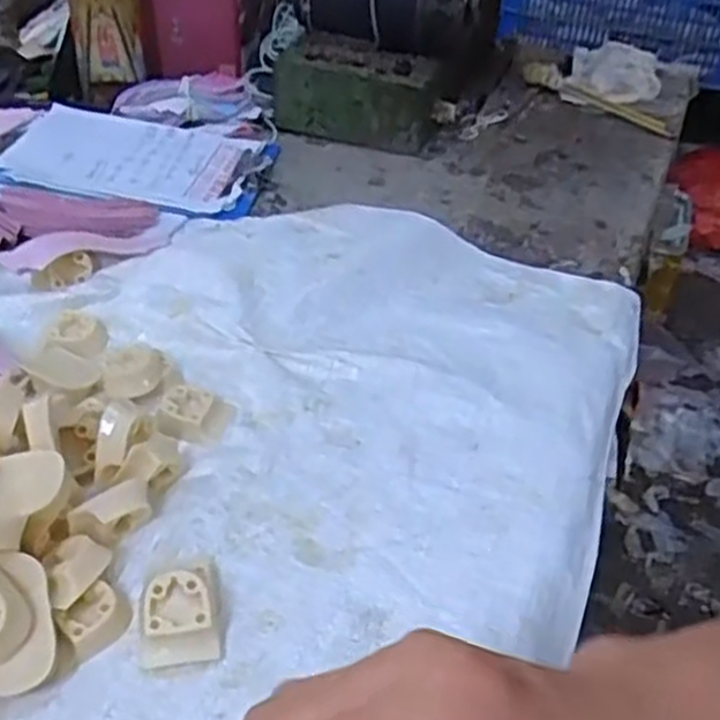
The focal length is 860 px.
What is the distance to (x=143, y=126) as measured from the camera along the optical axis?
0.811 meters

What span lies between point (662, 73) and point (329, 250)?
535 millimetres

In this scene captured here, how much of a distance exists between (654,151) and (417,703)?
2.515 feet

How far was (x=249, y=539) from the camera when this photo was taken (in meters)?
0.463

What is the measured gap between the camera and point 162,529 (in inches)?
18.25

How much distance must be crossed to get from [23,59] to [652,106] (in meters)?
0.647

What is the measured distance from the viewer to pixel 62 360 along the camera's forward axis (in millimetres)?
546

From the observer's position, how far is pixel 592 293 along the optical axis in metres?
0.647

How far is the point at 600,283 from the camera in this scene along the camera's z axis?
0.658 metres

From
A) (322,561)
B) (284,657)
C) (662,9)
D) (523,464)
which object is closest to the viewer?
(284,657)

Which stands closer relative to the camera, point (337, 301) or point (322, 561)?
point (322, 561)

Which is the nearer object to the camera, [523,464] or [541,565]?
[541,565]

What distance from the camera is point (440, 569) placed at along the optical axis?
45.1cm

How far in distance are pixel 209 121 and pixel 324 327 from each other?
335mm

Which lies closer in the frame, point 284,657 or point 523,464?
point 284,657

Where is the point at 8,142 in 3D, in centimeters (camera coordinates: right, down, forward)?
(-31.1, -19.2, 76.7)

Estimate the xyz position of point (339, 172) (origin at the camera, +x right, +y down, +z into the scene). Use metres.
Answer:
(-0.019, -0.171, 0.797)

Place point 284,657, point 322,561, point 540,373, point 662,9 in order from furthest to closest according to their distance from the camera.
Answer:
point 662,9, point 540,373, point 322,561, point 284,657

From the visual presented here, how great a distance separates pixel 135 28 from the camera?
834 mm

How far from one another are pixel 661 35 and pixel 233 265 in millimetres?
1716

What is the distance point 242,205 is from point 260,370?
0.707ft

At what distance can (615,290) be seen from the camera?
0.653 metres

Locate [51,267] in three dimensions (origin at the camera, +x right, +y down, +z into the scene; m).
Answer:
(-0.220, -0.066, 0.614)
